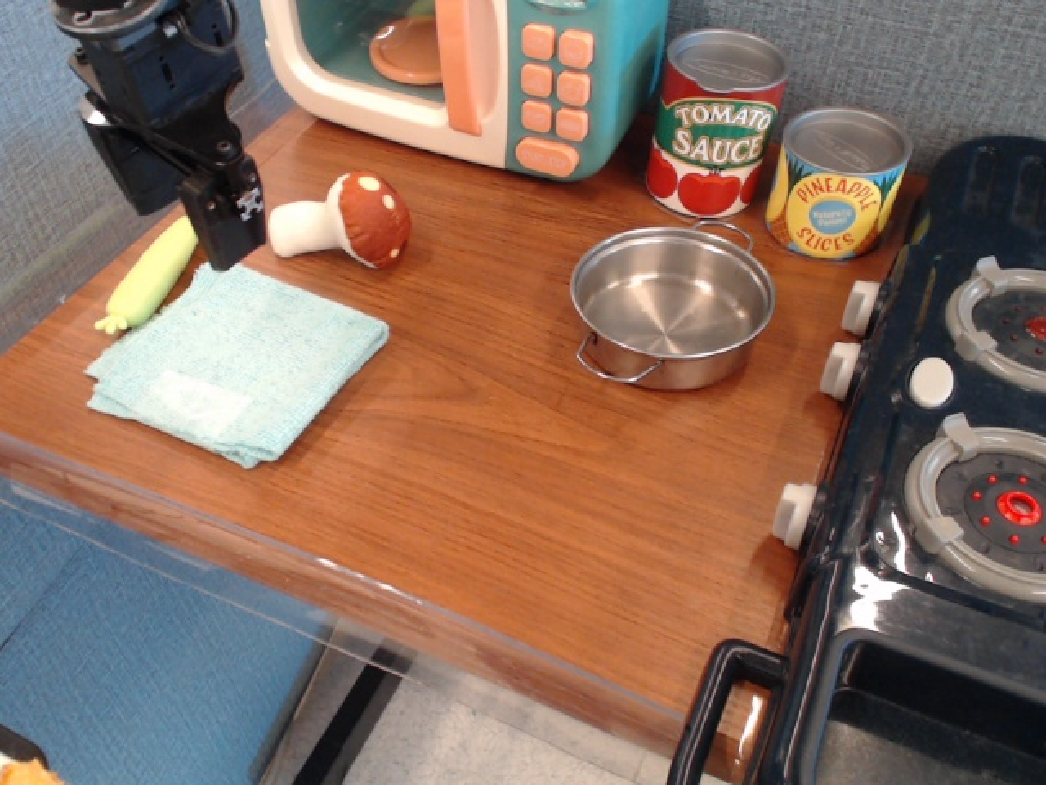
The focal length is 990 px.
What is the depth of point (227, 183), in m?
0.377
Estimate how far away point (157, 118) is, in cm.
37.5
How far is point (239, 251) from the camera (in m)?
0.420
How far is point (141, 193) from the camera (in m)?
0.439
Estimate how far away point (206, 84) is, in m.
0.384
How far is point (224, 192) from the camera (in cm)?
38.0
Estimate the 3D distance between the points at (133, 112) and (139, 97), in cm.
1.1
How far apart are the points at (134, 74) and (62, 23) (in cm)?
2.8
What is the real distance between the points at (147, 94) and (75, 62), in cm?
6.0
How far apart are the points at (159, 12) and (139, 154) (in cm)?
9.4
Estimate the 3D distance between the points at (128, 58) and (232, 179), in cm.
5.4
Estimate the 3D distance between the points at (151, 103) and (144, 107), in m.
0.003
